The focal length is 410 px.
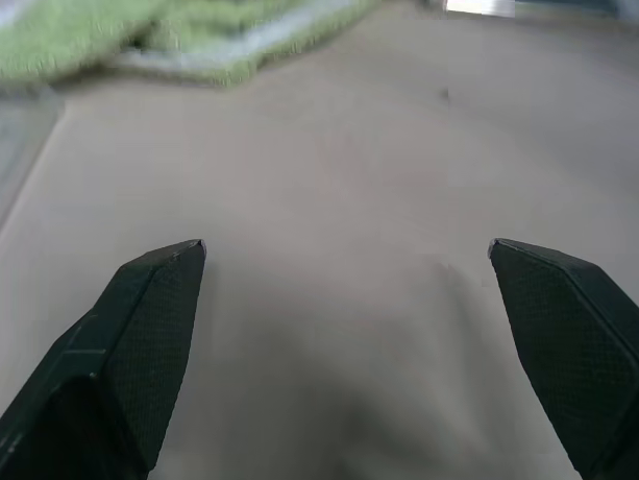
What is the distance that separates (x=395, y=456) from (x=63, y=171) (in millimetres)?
154

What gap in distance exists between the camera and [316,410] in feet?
0.33

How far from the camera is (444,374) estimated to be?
0.347 ft

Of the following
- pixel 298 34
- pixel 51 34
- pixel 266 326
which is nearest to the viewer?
pixel 266 326

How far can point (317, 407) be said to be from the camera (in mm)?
102

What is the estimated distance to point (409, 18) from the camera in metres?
0.24

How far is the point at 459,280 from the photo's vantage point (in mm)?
124

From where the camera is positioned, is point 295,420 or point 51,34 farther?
point 51,34

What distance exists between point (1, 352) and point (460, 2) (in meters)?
0.27

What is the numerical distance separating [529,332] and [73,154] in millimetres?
172

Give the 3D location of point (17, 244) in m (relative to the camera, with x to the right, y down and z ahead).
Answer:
(-0.102, 0.002, 0.135)

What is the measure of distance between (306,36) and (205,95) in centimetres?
6.7

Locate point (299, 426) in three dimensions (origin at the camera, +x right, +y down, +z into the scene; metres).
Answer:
(-0.005, 0.045, 0.099)

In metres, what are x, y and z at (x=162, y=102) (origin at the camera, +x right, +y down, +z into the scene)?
(-0.072, -0.063, 0.186)

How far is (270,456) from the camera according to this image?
3.69 inches

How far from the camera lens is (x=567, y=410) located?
7.2cm

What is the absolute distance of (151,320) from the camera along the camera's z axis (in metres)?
0.07

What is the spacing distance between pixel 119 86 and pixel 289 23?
0.296 feet

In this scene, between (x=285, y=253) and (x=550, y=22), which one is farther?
(x=550, y=22)

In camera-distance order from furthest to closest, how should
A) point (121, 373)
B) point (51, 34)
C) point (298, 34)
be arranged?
point (298, 34)
point (51, 34)
point (121, 373)

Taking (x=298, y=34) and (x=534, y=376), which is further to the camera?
(x=298, y=34)

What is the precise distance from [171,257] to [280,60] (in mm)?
161

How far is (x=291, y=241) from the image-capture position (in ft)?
0.44
